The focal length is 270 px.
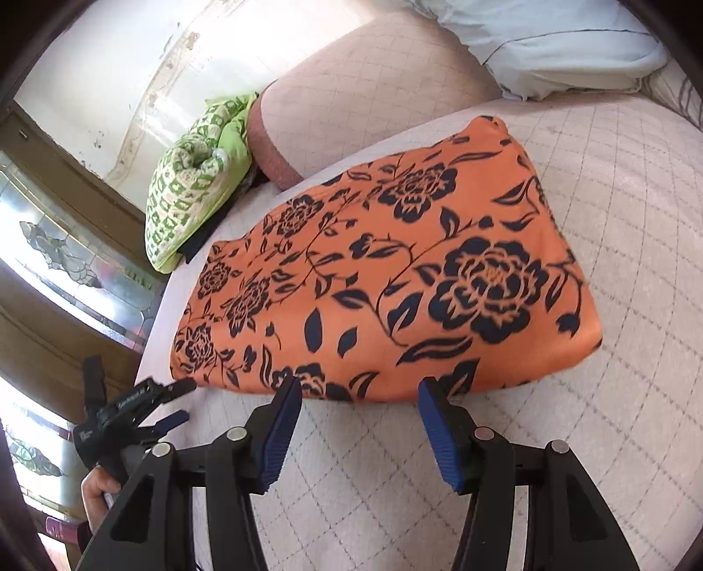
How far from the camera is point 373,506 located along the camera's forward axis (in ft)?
0.447

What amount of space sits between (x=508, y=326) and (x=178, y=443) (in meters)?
0.410

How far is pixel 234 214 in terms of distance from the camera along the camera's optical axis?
0.609 m

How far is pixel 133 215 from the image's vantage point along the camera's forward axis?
0.898 m

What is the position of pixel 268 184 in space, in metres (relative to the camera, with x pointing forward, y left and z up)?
(0.577, 0.205, 0.295)

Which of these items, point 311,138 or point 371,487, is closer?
point 371,487

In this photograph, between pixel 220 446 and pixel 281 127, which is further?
pixel 281 127

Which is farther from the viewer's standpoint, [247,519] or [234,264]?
[234,264]

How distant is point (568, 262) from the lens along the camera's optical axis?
0.114 m

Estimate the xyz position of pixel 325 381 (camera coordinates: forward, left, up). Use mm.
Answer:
(185, 20, -52)

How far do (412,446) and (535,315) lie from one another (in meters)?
0.104

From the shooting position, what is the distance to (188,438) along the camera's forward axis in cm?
27.7

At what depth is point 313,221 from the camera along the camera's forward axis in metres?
0.305

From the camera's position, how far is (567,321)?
10.5cm

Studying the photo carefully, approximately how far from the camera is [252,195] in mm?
604

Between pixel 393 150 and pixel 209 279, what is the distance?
34.2 centimetres

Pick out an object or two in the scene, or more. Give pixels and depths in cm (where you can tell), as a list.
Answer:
- quilted beige bed cover [615, 439]
- pink bolster [351, 92]: 35.9 cm
- folded orange cloth [395, 281]
- pale grey pillow [548, 39]

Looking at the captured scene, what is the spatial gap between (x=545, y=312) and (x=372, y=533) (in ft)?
0.539
